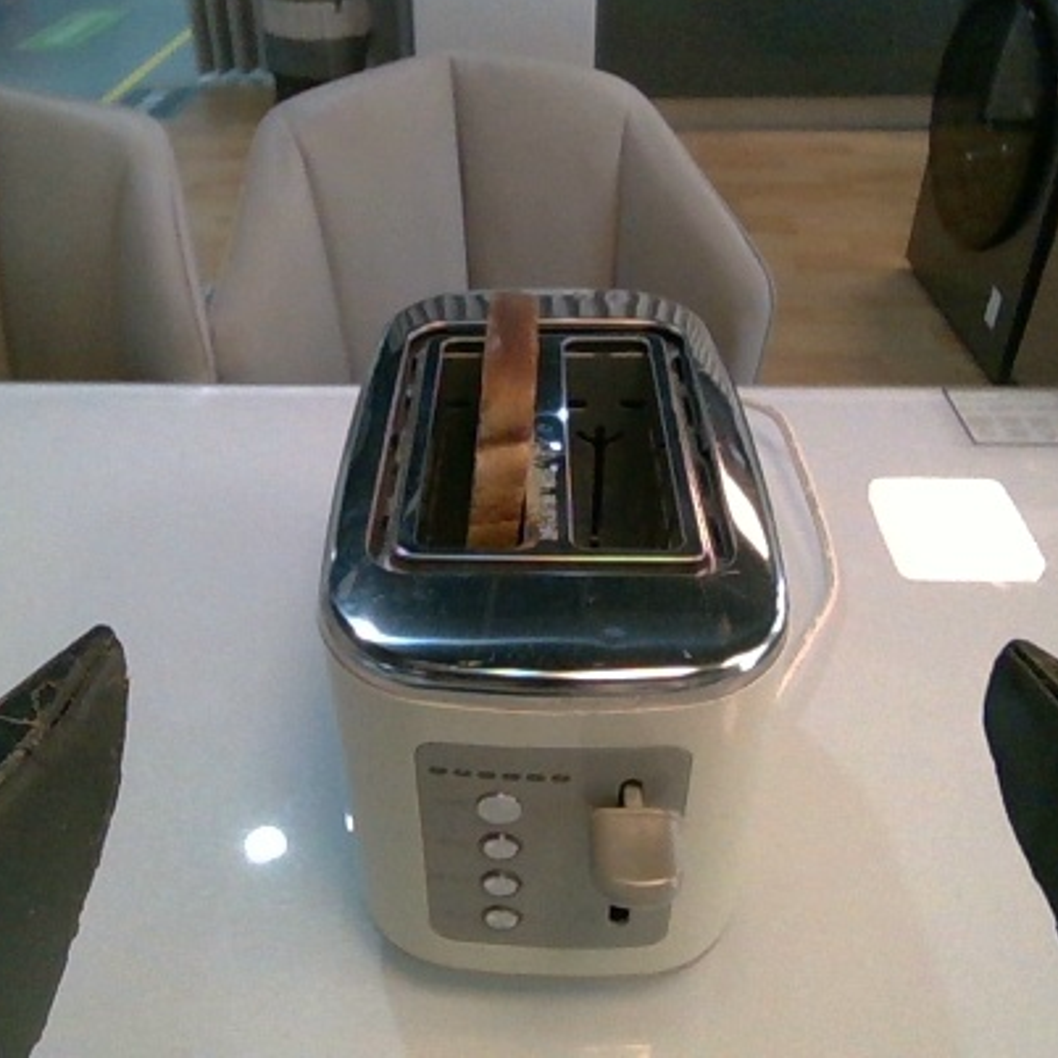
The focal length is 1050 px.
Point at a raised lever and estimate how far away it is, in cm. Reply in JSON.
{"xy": [632, 840], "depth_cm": 32.8}
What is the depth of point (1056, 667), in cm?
9.3
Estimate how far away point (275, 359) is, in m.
0.88
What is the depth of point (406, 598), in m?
0.33
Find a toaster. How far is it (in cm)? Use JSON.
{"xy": [548, 693], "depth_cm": 30.4}
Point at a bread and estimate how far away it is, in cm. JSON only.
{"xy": [509, 425], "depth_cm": 36.5}
